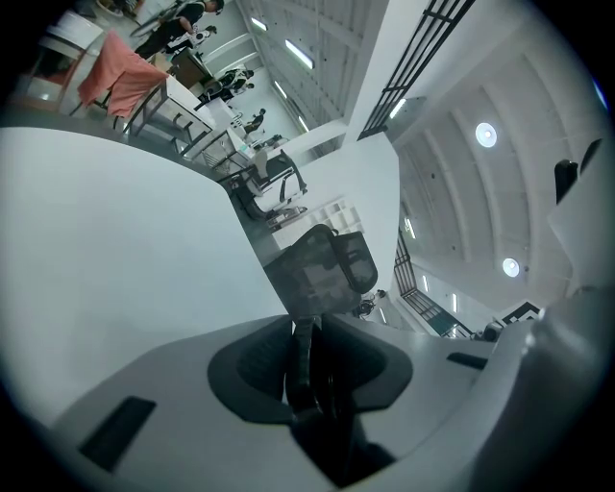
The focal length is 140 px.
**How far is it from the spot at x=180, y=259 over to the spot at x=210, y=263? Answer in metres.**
Straight line: 0.07 meters.

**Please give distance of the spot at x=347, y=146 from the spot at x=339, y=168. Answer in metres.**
roughly 0.66 meters

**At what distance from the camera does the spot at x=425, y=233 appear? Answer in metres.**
About 6.15 meters.

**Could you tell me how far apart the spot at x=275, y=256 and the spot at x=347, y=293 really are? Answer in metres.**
Around 2.04 meters.

